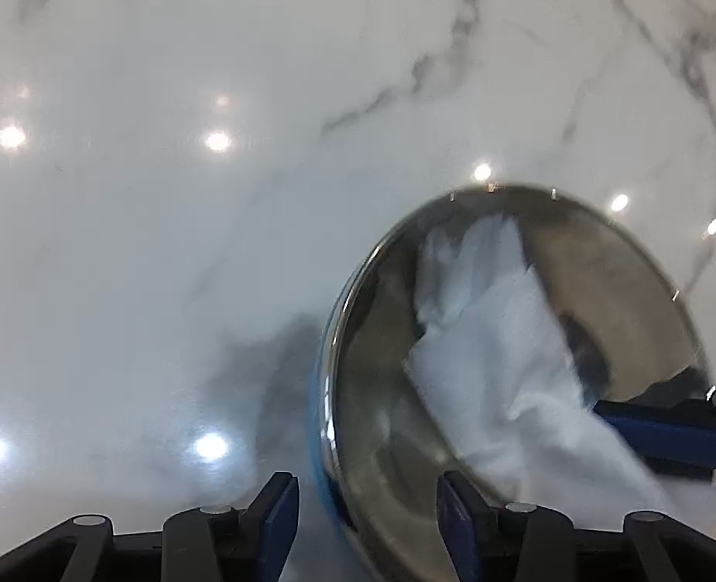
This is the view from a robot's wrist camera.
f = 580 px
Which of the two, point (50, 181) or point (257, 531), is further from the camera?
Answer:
point (50, 181)
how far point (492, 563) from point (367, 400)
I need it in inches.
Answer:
3 inches
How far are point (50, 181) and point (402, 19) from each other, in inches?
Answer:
7 inches
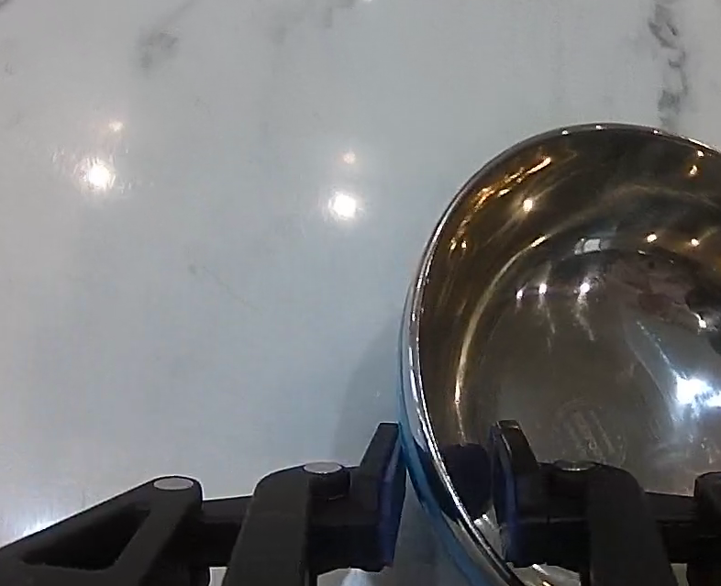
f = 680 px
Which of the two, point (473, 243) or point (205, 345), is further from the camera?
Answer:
point (205, 345)
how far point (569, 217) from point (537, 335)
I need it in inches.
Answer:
1 inch
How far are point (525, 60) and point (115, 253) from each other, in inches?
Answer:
7 inches
